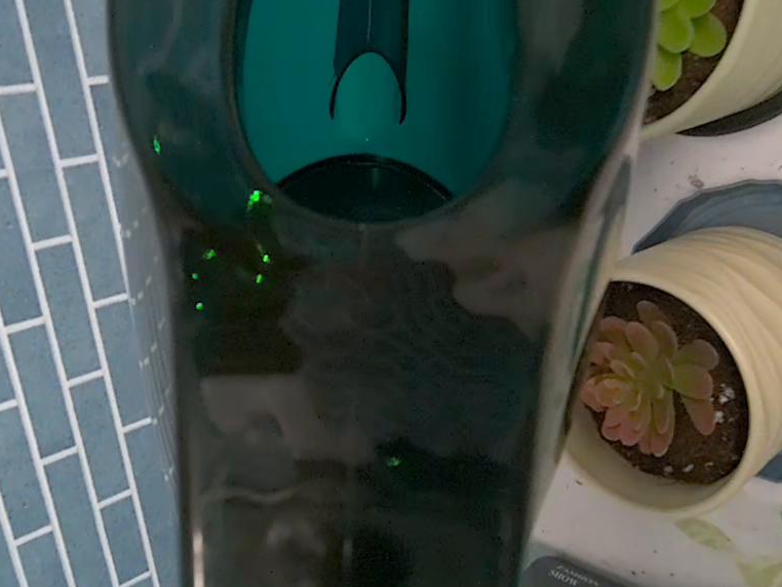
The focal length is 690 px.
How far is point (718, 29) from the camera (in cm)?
24.8
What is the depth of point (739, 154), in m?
0.33
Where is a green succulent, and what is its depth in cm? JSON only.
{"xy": [687, 27], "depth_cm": 24.9}
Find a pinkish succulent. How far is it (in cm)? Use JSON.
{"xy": [646, 373], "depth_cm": 30.3}
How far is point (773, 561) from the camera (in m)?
0.37
